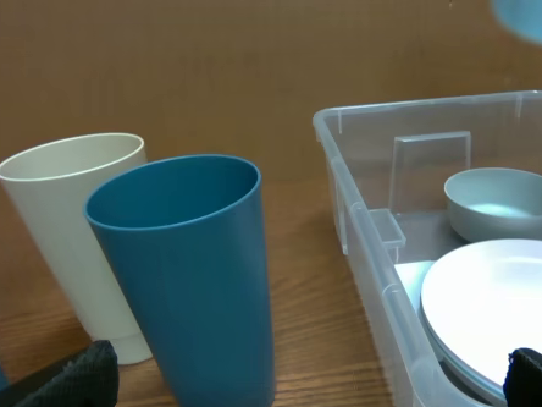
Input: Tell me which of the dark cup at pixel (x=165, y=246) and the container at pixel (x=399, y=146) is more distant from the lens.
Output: container
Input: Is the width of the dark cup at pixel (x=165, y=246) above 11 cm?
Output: nope
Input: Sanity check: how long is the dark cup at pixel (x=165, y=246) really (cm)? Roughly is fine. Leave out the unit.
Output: 17
